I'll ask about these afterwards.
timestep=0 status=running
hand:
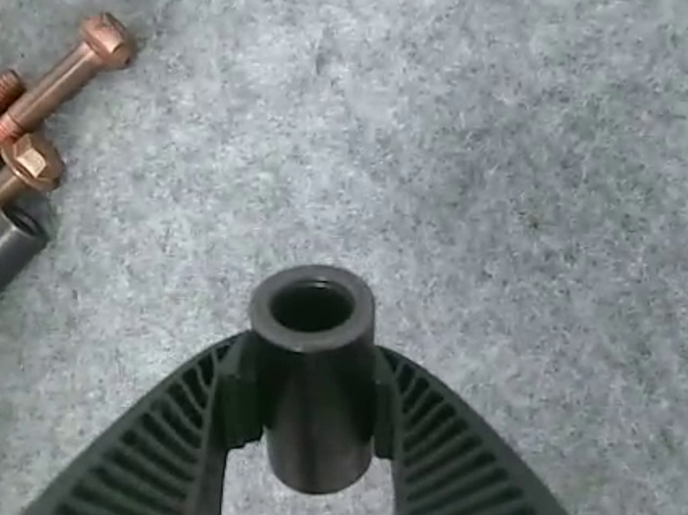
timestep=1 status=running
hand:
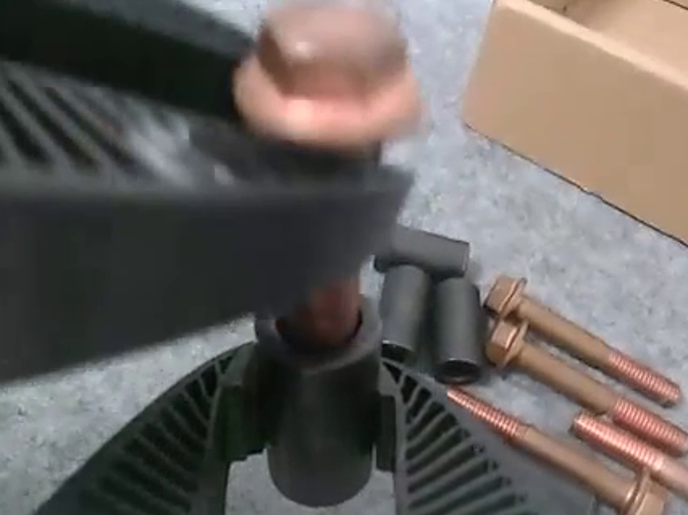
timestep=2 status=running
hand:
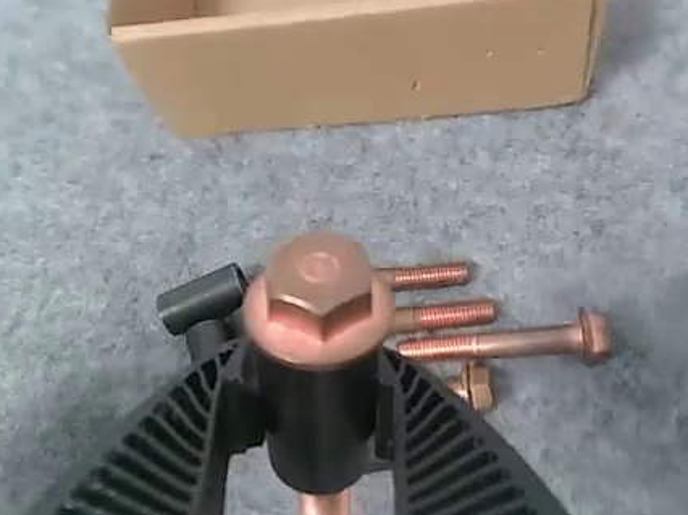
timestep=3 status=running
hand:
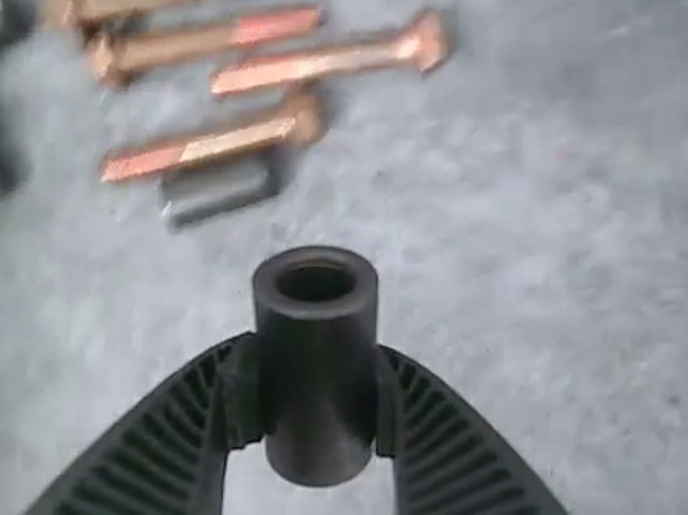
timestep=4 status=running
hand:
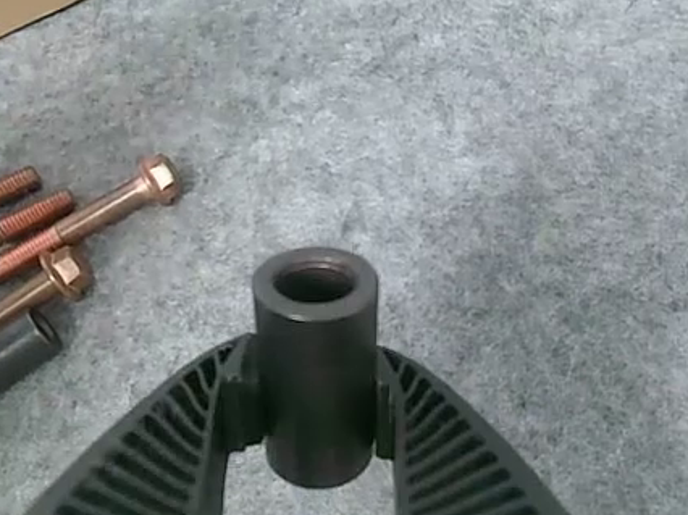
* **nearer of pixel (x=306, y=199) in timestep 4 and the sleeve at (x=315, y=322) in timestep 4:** The sleeve at (x=315, y=322) in timestep 4
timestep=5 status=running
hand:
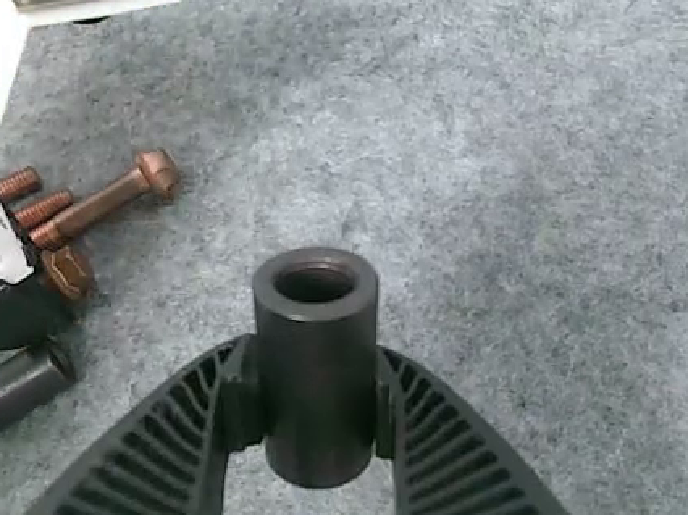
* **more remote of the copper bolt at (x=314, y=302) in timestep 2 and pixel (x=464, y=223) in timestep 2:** Pixel (x=464, y=223) in timestep 2
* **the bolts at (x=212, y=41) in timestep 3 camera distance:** 230mm
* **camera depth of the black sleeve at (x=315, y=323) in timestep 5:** 108mm
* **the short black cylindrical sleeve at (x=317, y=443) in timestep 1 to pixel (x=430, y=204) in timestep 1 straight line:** 201mm
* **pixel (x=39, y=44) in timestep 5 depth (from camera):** 307mm
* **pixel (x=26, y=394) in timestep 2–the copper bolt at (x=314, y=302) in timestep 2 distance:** 235mm
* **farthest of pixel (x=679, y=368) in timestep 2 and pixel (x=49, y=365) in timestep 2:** Pixel (x=49, y=365) in timestep 2
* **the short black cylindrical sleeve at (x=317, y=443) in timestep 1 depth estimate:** 119mm
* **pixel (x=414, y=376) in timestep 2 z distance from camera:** 122mm
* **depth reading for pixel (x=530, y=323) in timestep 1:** 265mm
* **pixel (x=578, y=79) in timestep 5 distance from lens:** 266mm
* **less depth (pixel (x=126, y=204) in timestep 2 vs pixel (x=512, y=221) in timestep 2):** Pixel (x=512, y=221) in timestep 2
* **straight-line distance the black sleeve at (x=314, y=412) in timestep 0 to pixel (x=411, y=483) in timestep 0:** 24mm
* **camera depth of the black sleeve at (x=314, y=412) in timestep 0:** 116mm
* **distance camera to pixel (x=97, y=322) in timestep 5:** 253mm
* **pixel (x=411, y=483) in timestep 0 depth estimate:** 97mm
